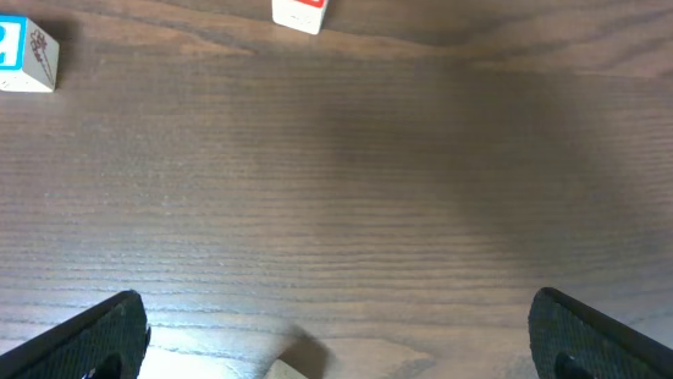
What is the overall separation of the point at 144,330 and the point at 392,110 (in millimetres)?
189

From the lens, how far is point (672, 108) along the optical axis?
0.271 metres

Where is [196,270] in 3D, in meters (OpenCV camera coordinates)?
(-0.078, 0.045, 0.221)

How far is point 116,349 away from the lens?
0.086 metres

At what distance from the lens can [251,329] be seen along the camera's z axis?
221 mm

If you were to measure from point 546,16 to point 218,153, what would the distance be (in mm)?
237

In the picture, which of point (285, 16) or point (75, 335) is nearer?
point (75, 335)

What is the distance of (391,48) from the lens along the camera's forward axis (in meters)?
0.250

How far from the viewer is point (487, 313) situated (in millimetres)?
239

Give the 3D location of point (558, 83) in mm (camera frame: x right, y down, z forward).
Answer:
(148, -71, 262)

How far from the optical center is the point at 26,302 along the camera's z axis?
0.682ft

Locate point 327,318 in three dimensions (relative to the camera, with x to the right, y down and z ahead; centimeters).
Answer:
(-0.5, 7.3, 22.7)

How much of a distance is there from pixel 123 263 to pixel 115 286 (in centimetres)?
1.3

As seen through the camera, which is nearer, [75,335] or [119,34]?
[75,335]

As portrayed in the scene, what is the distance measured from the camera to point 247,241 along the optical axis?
0.741 ft

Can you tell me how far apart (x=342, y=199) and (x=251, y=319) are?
85 mm

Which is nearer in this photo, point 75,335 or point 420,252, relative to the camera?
point 75,335

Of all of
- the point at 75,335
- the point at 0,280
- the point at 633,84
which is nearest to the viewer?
the point at 75,335

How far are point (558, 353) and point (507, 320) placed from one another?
17.4 cm

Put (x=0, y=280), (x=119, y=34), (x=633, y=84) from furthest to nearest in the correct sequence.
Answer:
1. (x=633, y=84)
2. (x=119, y=34)
3. (x=0, y=280)

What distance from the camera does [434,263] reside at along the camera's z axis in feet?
0.781

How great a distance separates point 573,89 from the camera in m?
0.263

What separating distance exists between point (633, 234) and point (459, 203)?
11.9cm
